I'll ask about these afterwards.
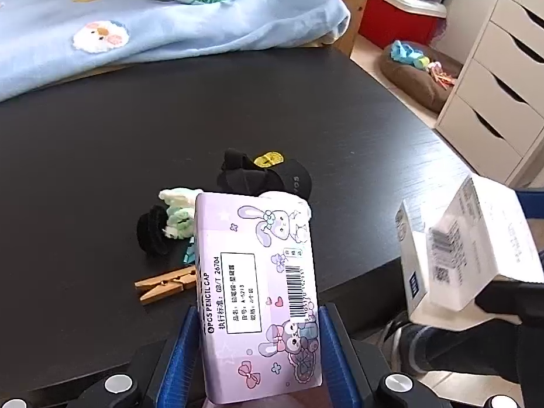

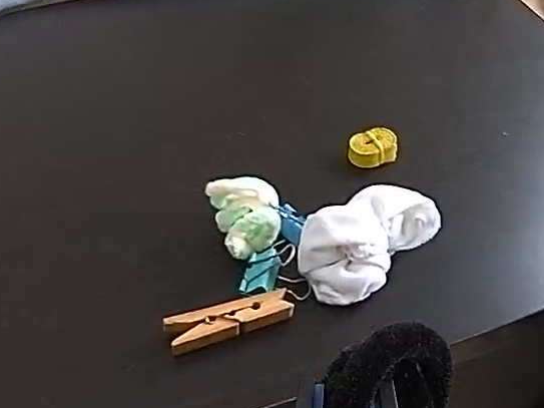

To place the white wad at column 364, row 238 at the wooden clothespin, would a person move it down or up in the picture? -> down
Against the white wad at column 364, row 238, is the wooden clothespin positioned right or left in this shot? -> left
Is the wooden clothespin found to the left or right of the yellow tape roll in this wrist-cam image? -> left
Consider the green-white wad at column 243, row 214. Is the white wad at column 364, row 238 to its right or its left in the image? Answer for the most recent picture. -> right
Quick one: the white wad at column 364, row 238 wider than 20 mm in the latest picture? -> yes
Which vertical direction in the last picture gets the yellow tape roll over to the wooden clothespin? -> down
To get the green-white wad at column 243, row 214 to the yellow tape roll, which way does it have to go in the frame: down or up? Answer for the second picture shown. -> up
